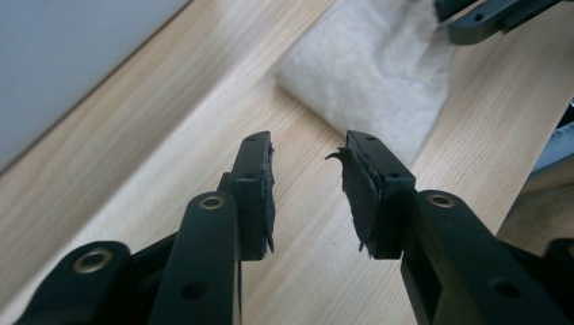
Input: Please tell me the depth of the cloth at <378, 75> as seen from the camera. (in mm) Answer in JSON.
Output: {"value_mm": 145}
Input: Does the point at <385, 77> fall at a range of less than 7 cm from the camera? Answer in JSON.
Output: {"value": false}
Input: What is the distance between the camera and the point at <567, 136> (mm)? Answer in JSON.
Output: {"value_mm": 256}
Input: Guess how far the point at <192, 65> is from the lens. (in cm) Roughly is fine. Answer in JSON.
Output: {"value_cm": 16}
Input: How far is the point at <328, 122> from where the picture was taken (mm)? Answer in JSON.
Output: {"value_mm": 159}
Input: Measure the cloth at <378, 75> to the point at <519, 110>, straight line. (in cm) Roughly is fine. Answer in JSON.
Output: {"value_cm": 12}
